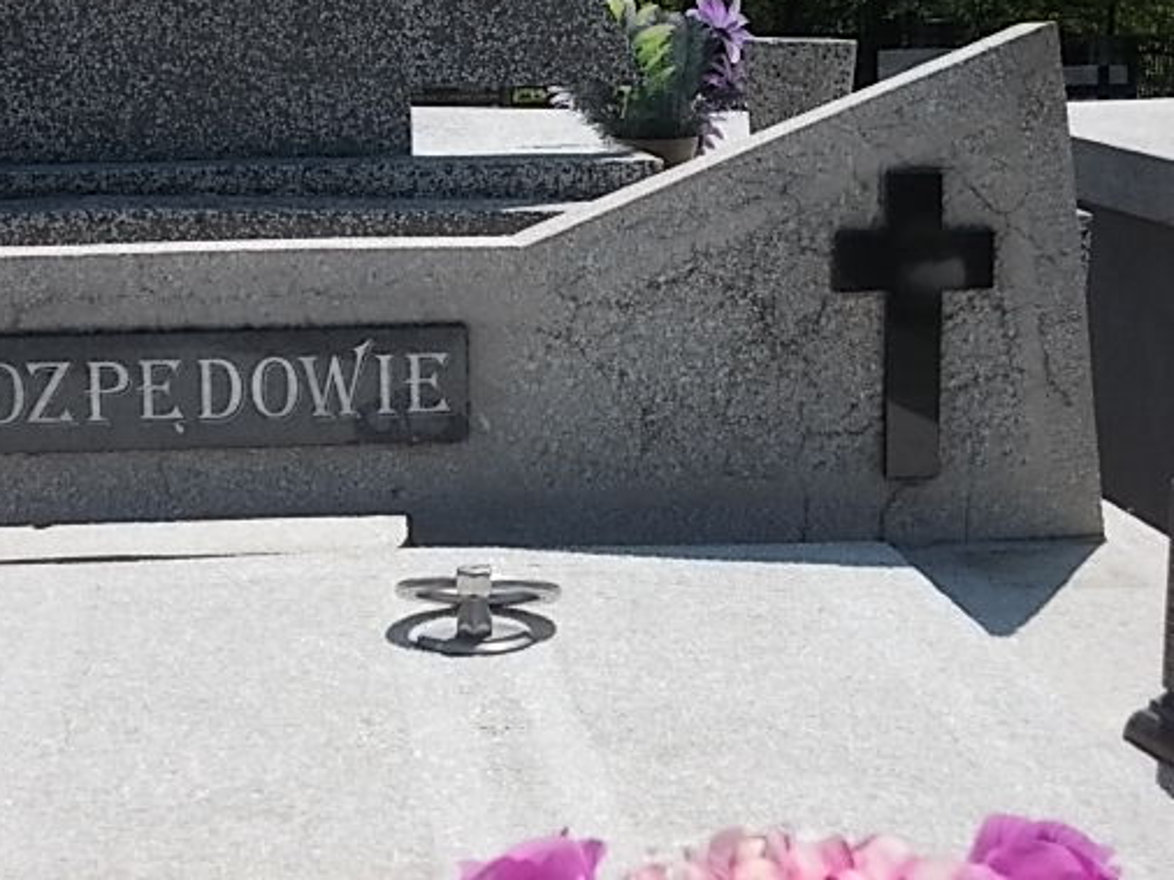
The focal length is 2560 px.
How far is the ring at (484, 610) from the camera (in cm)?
195.0
